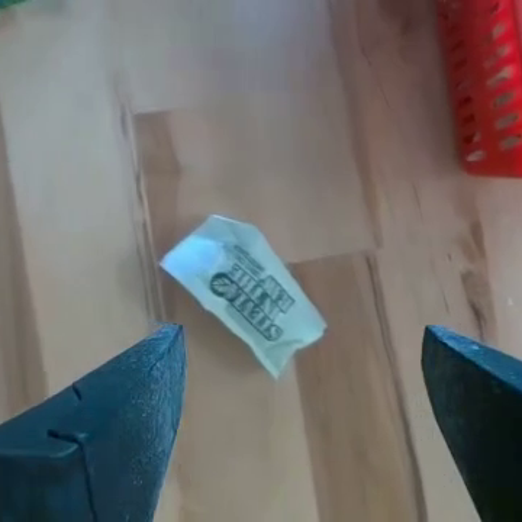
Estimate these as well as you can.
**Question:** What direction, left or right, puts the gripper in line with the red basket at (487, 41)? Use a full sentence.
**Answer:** To grasp the red basket at (487, 41), the jaws have to slide right.

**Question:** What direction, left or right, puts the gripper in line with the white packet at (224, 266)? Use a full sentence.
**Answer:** To grasp the white packet at (224, 266), the jaws have to slide left.

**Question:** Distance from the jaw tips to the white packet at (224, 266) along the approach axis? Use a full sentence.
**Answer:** The approach depth from the fingertips to the white packet at (224, 266) is about 6.0 centimetres.

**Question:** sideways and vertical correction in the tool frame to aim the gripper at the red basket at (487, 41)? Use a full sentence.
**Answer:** In the tool frame, pointing the fingers straight at the red basket at (487, 41) calls for a shift of 6.5 centimetres right and 7.0 centimetres up.

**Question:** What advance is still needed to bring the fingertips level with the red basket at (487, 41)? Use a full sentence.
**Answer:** The remaining forward travel before the fingers are even with the red basket at (487, 41) is 8.0 centimetres.

